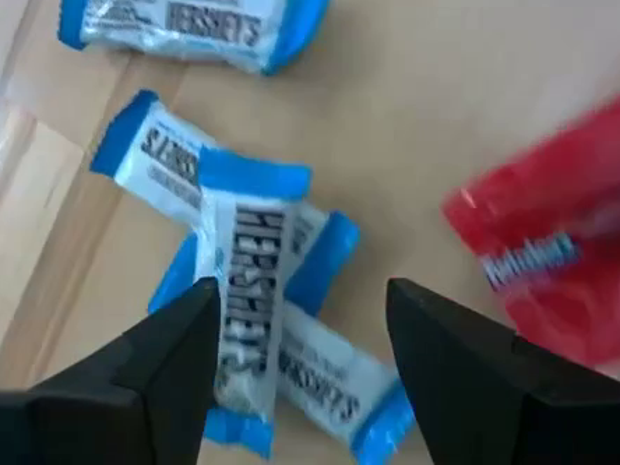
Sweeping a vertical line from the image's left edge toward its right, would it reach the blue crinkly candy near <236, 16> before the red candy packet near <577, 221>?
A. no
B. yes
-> B.
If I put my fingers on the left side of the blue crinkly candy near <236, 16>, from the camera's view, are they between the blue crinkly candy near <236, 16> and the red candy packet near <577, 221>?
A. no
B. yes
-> A.
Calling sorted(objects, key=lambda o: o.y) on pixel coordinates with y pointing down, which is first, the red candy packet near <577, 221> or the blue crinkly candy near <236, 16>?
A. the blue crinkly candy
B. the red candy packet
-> A.
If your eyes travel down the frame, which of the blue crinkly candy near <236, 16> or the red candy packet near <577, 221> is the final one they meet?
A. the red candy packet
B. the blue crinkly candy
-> A.
